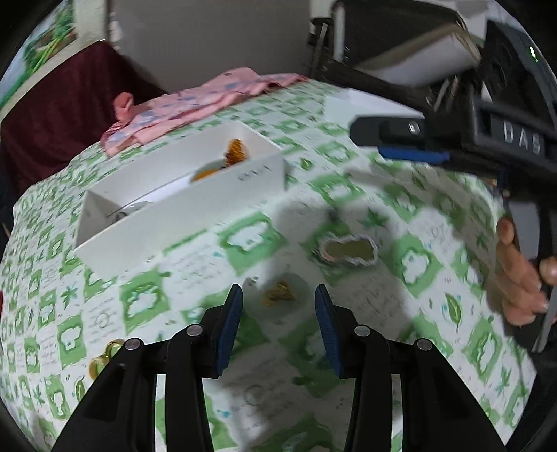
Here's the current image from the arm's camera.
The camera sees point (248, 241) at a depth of 15.9 cm.
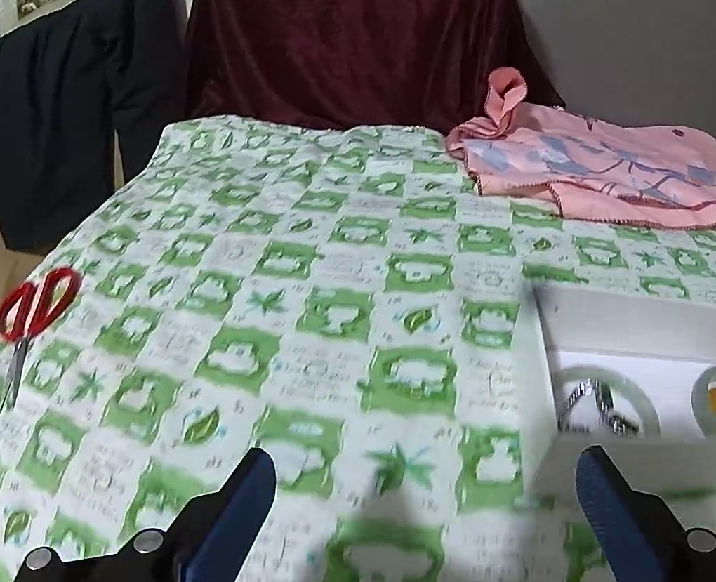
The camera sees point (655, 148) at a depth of 56.1 cm.
